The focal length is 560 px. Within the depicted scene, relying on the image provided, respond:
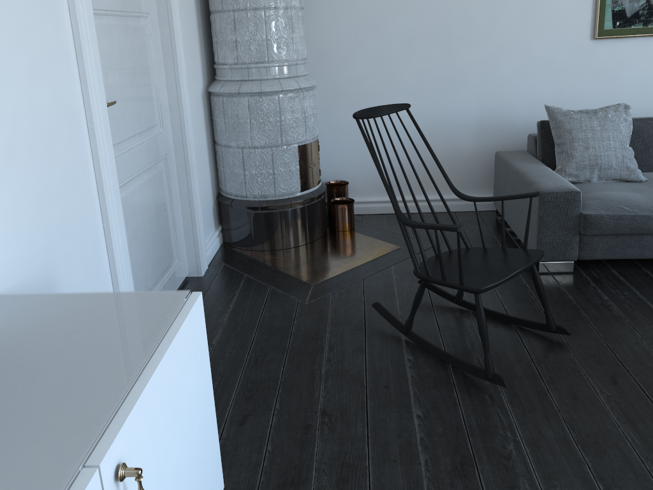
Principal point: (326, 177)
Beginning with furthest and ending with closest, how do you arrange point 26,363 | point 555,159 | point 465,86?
point 26,363 > point 465,86 > point 555,159

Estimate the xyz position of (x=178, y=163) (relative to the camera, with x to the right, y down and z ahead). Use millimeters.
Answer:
(-828, -80, 3137)

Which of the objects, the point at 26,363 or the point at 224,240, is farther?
the point at 26,363

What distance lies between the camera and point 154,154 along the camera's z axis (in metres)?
2.81

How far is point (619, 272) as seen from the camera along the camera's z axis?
3096mm

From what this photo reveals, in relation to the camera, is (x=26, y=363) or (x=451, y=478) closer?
(x=451, y=478)

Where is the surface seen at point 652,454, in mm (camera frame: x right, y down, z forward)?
(1047, 887, 1803)

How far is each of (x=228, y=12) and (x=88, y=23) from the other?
1.46 metres

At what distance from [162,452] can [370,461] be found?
920 mm

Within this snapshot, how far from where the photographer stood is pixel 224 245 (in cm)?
377

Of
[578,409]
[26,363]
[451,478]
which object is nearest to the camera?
[451,478]

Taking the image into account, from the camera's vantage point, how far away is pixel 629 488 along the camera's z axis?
168 centimetres

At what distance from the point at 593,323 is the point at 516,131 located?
5.87 feet

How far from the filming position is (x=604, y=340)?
2.45 metres

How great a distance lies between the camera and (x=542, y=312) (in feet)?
8.90

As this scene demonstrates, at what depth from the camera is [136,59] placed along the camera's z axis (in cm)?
263

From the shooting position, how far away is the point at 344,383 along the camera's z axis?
225cm

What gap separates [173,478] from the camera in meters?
1.20

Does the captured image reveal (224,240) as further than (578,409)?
Yes

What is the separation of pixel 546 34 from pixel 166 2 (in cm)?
254

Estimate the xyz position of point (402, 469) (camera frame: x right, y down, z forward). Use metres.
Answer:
(0.24, 0.93, 1.79)

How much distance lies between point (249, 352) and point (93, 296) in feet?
27.6

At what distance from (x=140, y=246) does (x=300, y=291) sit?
2.95 ft
